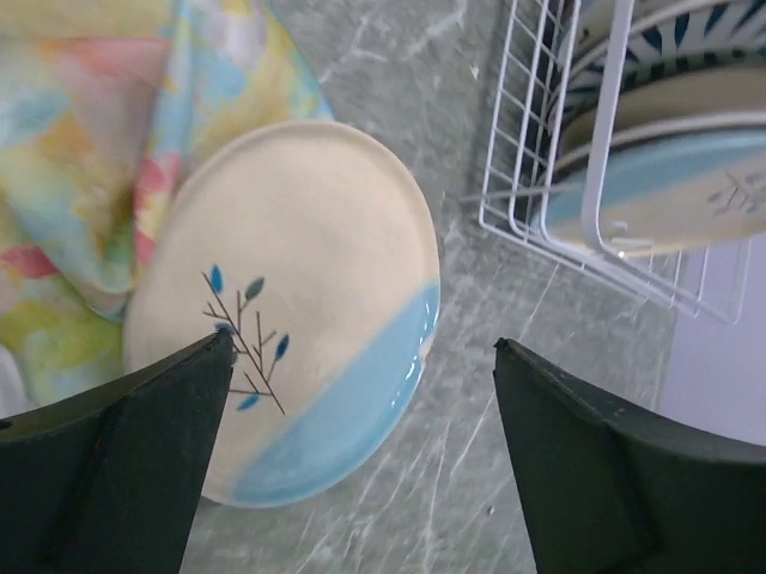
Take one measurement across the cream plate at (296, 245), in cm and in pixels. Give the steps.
Actual size ≈ 20.3 cm
Edges: (204, 494), (369, 136)
Size in the image = √((369 - 204)² + (494 - 136)²) = 394 px
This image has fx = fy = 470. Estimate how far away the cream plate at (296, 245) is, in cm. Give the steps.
Depth = focal length · actual size / size in the image = 470 · 20.3 / 394 = 24.2 cm
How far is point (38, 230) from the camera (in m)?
0.143
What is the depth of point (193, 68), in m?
0.176
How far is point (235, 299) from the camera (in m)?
0.221
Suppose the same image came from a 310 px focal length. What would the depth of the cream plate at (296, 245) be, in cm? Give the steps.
Depth = focal length · actual size / size in the image = 310 · 20.3 / 394 = 16.0 cm
